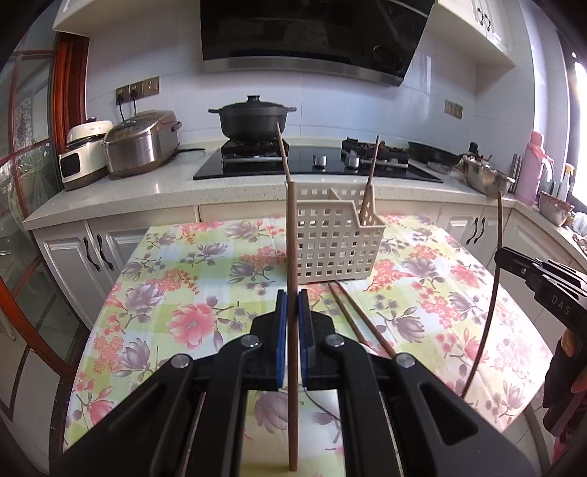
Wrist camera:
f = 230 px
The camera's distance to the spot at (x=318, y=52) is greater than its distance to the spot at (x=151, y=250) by two hundred fifty-two millimetres.
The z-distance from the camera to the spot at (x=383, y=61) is seven hundred two millimetres.
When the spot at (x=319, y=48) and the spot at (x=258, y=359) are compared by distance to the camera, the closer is the spot at (x=258, y=359).
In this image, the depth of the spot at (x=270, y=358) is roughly sixty-seven millimetres.
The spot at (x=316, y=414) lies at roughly one hundred eighty-nine millimetres from the camera.
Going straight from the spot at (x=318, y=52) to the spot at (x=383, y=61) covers two hundred ninety-five millimetres.
